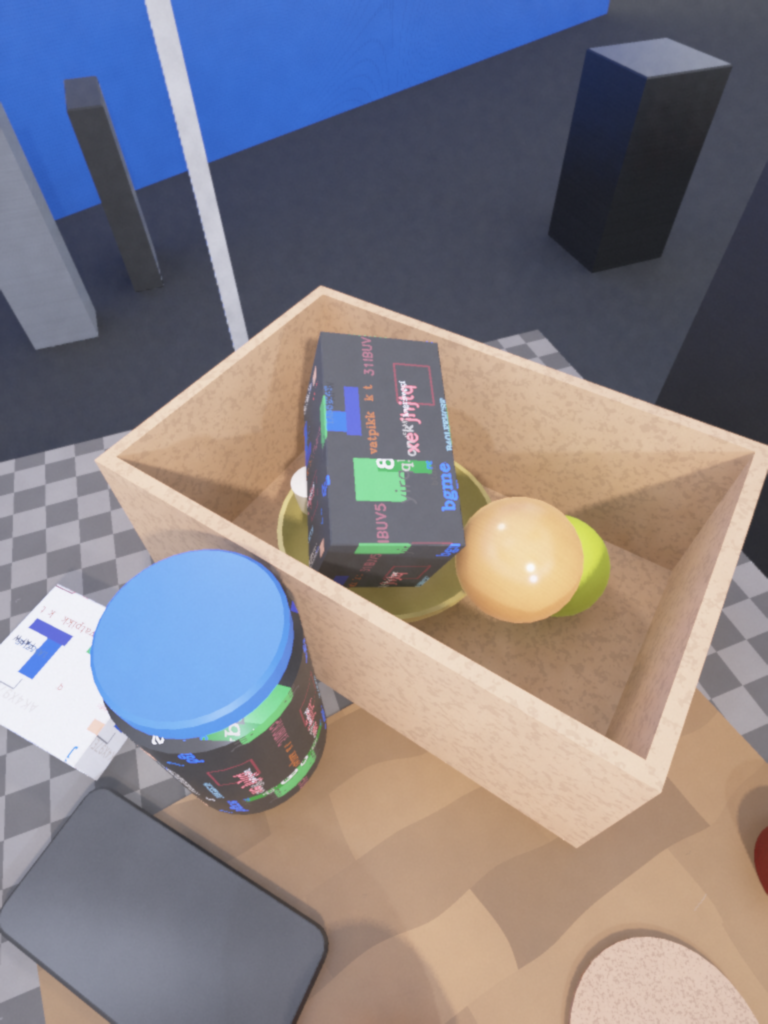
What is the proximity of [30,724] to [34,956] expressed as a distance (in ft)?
0.344

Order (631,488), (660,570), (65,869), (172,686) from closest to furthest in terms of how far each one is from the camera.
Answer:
(172,686), (65,869), (631,488), (660,570)

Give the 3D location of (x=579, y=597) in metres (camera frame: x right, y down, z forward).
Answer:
(0.114, 0.050, 0.337)

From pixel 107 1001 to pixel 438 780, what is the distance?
179 mm

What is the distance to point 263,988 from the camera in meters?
0.259

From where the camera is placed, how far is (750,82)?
2.913m

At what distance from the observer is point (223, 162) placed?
239.1 centimetres

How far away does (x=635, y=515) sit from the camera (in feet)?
1.254

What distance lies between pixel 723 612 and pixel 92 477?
0.473m

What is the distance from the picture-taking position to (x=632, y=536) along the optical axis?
396 millimetres

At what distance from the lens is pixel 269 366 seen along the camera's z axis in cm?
38.8

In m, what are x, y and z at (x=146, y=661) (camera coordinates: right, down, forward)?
(-0.090, 0.057, 0.220)

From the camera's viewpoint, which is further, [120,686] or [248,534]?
[248,534]

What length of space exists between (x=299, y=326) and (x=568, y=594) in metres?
0.250

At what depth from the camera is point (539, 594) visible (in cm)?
28.0

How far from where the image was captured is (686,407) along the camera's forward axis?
28.35 inches

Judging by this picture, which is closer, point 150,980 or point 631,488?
point 150,980
